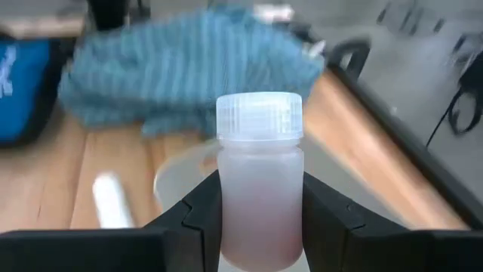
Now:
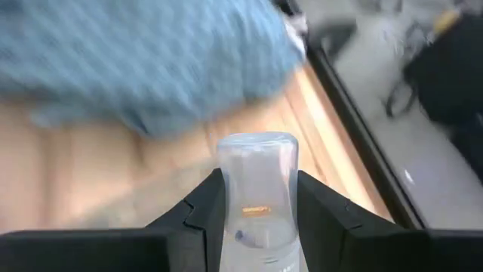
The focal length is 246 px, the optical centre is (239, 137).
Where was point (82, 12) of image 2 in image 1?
[171, 61]
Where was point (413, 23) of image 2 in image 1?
[462, 36]
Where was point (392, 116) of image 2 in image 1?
[458, 132]
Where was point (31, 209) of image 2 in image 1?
[145, 186]
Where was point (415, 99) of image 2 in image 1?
[481, 109]
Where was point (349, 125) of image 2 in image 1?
[374, 118]
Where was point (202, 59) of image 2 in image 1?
[243, 76]
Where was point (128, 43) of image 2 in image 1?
[197, 73]
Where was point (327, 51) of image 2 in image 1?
[345, 66]
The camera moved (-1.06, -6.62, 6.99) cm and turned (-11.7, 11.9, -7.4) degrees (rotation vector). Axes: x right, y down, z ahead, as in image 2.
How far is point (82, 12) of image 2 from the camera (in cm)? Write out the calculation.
Same point in image 1: (171, 61)
Lens distortion: small
Corrected for the turn = (171, 61) rotated by (11.7, -11.9, 7.4) degrees = (118, -22)
Parallax in x = 118 - 82 = 36 px
Pixels from centre = 118 - 239 = -121 px
Depth = (focal length × move right - pixels from centre × move ahead) / parallax = (246 × (-1.06) - (-121) × 6.99) / 36 = (-260.76 - (-845.79)) / 36 = 585.03 / 36 = 16.3 cm
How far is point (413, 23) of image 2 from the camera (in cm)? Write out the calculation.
Same point in image 1: (462, 36)
Lens distortion: small
Corrected for the turn = (462, 36) rotated by (11.7, -11.9, 7.4) degrees = (410, 19)
Parallax in y = 19 - 23 = -4 px, too small to triangulate
Depth ≈ 272.9 cm
